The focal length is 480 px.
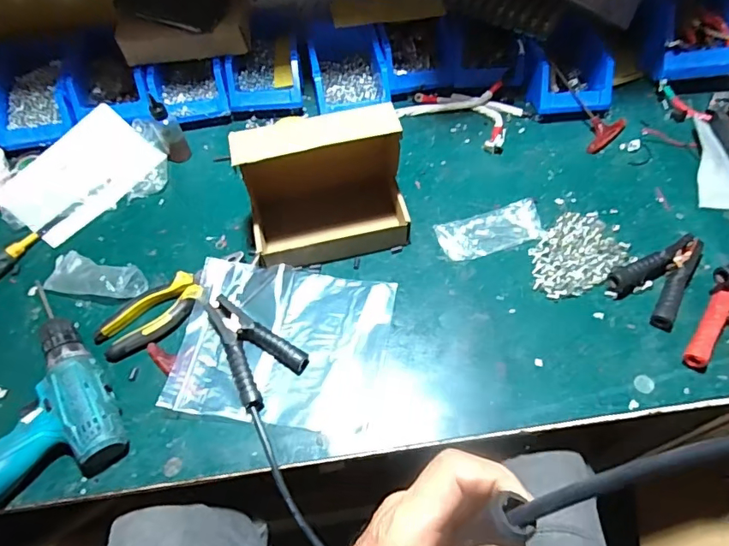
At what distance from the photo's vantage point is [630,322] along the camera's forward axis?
1.893ft

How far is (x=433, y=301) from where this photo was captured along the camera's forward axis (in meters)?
0.61

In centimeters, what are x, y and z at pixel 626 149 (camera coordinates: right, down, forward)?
(40.0, -18.9, 72.7)

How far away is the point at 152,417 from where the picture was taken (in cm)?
54.1

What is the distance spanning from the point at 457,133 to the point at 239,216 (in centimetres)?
36.6

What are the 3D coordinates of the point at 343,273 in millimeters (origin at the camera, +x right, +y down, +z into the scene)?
(-27, 1, 639)

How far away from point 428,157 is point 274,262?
300 mm

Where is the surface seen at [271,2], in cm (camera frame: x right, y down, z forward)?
(-15.8, -45.8, 81.1)

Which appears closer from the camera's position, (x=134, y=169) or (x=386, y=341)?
(x=386, y=341)

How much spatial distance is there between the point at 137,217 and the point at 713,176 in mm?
833

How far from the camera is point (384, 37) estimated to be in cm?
76.6

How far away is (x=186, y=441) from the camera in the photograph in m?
0.53

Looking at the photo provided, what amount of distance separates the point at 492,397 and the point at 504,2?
0.62 meters

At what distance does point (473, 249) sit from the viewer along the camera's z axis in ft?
2.10

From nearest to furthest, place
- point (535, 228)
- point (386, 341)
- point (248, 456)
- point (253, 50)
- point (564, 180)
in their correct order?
point (248, 456) < point (386, 341) < point (535, 228) < point (564, 180) < point (253, 50)

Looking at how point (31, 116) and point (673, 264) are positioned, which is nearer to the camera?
point (673, 264)

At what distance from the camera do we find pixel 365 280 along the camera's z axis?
63.2 centimetres

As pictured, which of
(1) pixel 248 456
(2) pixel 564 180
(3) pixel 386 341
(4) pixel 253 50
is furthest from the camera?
(4) pixel 253 50

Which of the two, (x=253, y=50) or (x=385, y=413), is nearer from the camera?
(x=385, y=413)

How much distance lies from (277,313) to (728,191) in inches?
25.37

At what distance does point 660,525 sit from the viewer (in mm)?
942

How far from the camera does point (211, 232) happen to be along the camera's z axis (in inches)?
27.05

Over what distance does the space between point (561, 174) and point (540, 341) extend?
0.28 metres
